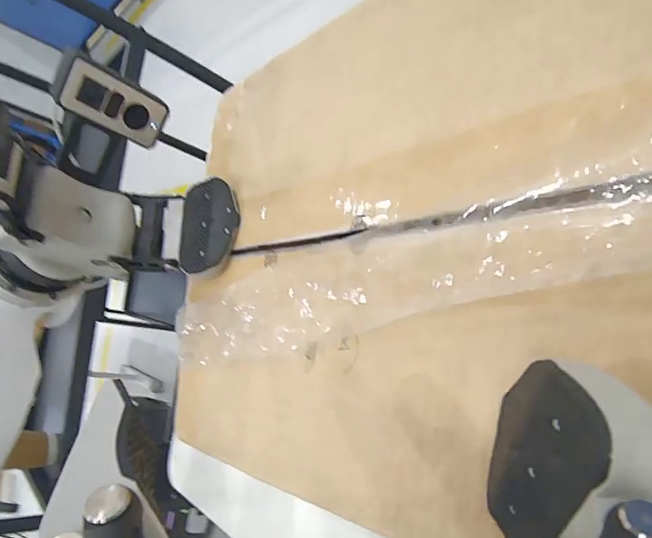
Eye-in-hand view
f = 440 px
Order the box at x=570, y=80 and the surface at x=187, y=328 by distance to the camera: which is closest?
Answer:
box at x=570, y=80
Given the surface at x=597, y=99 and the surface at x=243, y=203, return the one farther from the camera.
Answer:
surface at x=243, y=203
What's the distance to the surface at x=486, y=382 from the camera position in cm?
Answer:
13.6
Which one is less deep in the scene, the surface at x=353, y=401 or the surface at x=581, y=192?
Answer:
surface at x=581, y=192
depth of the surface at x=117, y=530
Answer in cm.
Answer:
7.2
